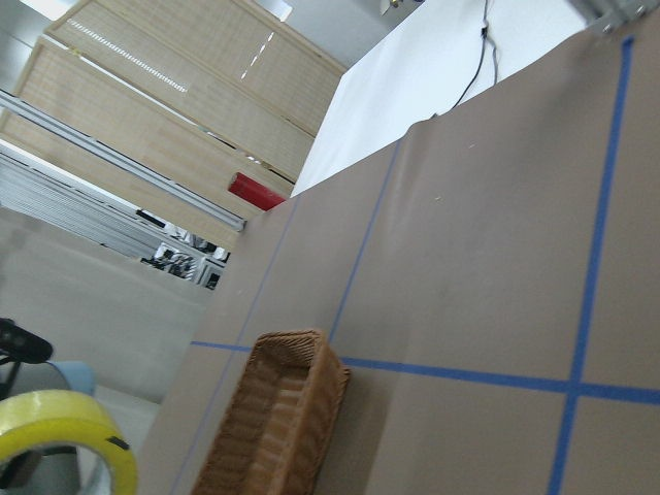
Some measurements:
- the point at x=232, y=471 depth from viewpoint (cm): 71
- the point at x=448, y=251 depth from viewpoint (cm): 58
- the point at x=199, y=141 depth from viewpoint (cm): 187
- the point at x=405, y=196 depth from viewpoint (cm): 73
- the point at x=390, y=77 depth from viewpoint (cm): 129
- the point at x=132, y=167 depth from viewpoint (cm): 135
